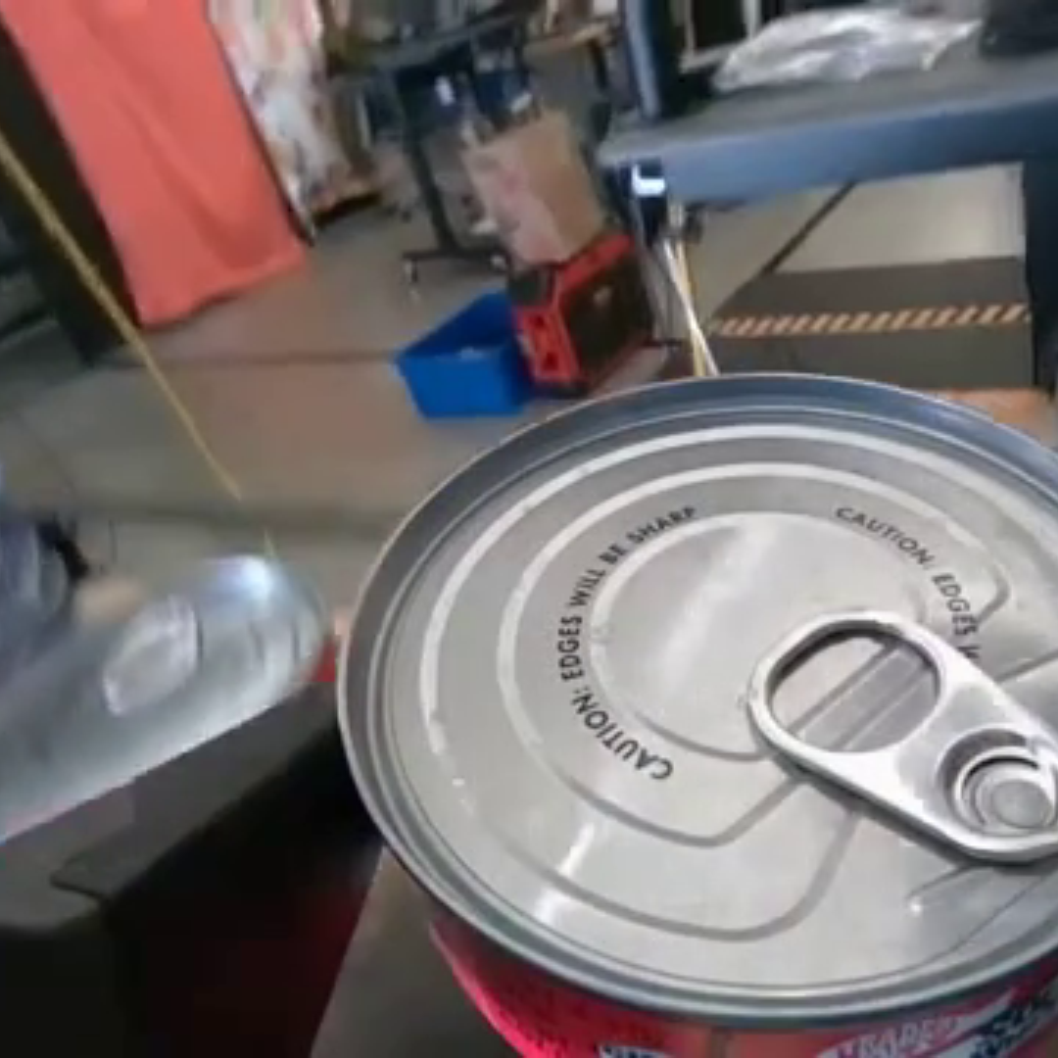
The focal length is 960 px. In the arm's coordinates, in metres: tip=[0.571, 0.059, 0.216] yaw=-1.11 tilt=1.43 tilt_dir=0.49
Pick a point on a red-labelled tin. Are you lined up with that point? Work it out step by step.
Red-labelled tin: pixel (774, 692)
Where the gripper would land if lowered vertically: (760, 703)
Gap right in the image ≈ 0.002 m
Gap up in the image ≈ -0.011 m
Image right, in the arm's axes = (cos(yaw), sin(yaw)) = (cos(-1.11), sin(-1.11)) = (0.445, -0.896)
Image up, in the arm's axes = (-sin(yaw), cos(yaw)) = (0.896, 0.445)
Move = gap right * image right + gap up * image up = 0.002 * (0.445, -0.896) + (-0.011) * (0.896, 0.445) = (-0.009, -0.007) m
Goal = tip + move = (0.571, 0.059) + (-0.009, -0.007) = (0.562, 0.052) m
Distance to move = sqrt((-0.009)^2 + (-0.007)^2) = 0.011 m
Lined up (within 0.02 m)? 0.011 < 0.02, so yes
